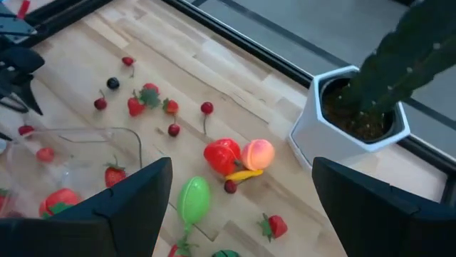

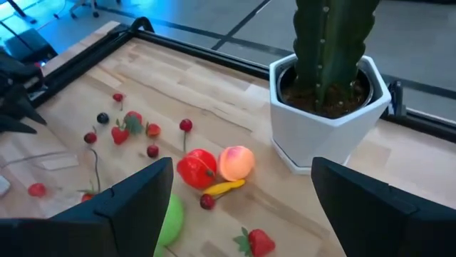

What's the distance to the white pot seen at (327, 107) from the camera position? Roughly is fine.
approx. 11 inches
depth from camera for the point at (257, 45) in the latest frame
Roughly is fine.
approx. 82 inches
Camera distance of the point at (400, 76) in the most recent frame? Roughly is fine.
approx. 64 inches
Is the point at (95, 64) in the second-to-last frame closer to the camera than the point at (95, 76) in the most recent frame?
yes
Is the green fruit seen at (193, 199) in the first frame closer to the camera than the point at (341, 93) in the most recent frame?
no
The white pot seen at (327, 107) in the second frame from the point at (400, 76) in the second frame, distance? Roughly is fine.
approx. 70 inches
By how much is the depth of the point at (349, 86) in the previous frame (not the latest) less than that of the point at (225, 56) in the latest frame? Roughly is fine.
10 inches
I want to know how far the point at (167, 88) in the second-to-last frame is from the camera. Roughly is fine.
approx. 19 inches
